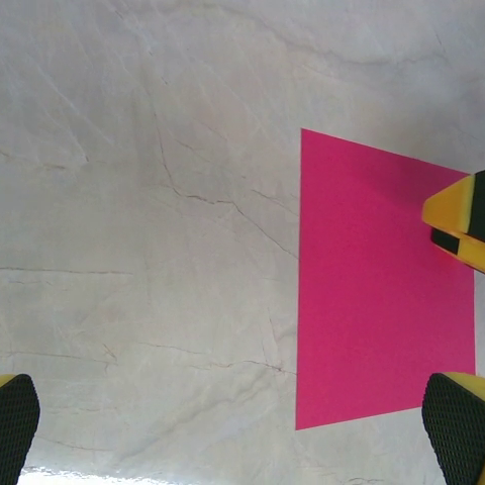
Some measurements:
**Question:** Tell me the along-axis distance from the gripper's tips to the pink paper seen at column 387, row 300. I need it in mm.
**Answer:** 170mm

**Question:** how far sideways is the pink paper seen at column 387, row 300 from the tool tip
I need it in mm.
**Answer:** 116mm right

